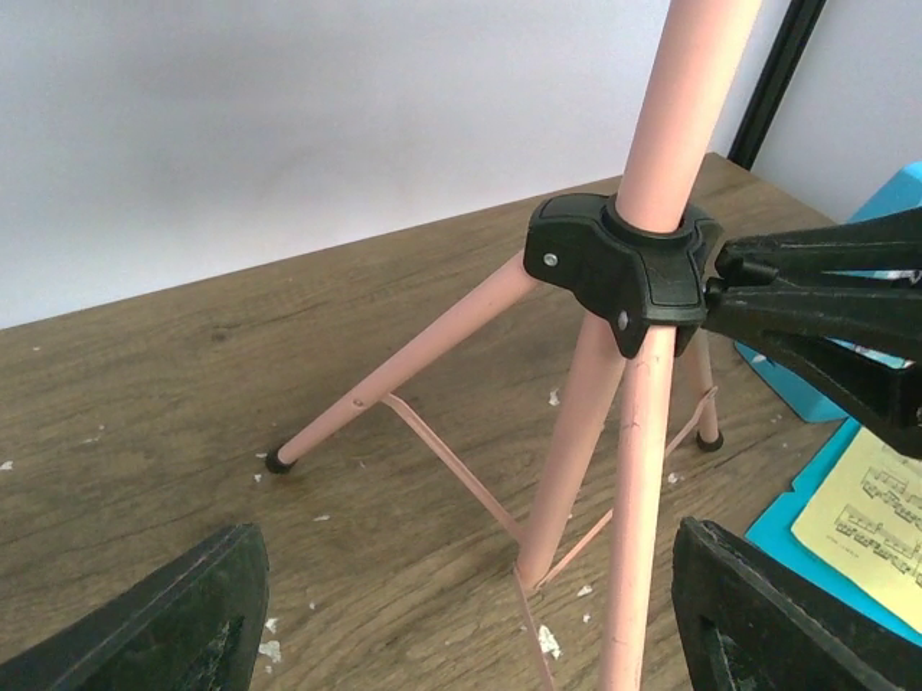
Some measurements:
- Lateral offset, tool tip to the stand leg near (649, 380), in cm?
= right 5.0
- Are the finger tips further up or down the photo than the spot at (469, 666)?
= Up
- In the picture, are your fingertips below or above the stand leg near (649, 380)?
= Below
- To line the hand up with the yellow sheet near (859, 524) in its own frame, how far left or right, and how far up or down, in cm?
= right 28.4, down 21.4
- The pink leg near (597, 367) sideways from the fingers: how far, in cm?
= right 4.6
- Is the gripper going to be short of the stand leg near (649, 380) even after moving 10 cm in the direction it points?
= No
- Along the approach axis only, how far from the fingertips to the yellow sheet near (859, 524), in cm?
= 24.3
